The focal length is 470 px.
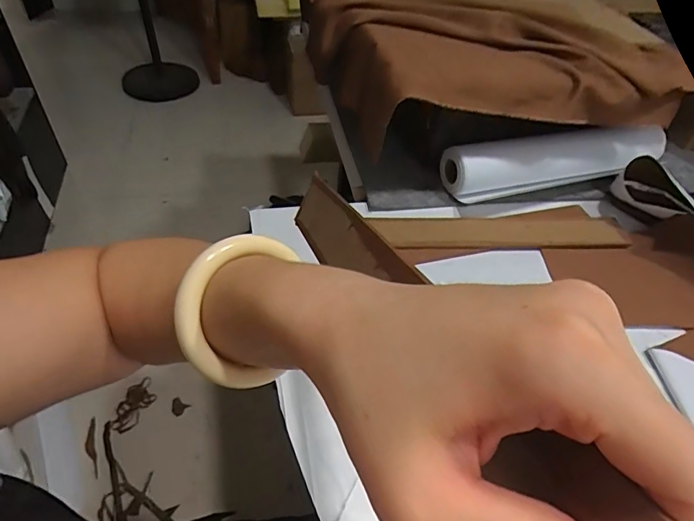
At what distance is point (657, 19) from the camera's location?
85.1 centimetres

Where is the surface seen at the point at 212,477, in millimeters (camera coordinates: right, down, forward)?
(-325, 523, 1125)

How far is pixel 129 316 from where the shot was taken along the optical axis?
0.271m

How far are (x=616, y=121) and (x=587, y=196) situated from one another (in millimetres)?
134

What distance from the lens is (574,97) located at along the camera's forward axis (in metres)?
0.576

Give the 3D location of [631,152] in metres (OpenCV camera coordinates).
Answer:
(0.435, -0.165, 0.712)

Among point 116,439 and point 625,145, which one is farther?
point 116,439

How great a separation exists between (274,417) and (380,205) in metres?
0.762

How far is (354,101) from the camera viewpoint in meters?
0.628

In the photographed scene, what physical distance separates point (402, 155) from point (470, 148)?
4.53 inches

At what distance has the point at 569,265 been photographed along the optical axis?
24.65 inches

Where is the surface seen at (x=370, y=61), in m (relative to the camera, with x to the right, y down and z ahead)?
(0.028, -0.241, 0.565)

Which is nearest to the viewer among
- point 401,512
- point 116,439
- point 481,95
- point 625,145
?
point 401,512

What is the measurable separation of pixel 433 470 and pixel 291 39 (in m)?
1.745

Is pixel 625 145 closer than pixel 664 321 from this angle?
No

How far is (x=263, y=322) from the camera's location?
0.189 m

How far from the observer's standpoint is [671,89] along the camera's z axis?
0.604 meters

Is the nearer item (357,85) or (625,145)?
(357,85)

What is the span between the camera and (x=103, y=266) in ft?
0.951

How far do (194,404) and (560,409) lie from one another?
1.200 meters

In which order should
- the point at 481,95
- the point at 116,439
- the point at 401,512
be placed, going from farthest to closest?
the point at 116,439, the point at 481,95, the point at 401,512

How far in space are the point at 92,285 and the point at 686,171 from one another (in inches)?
35.53

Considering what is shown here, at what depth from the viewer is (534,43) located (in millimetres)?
593
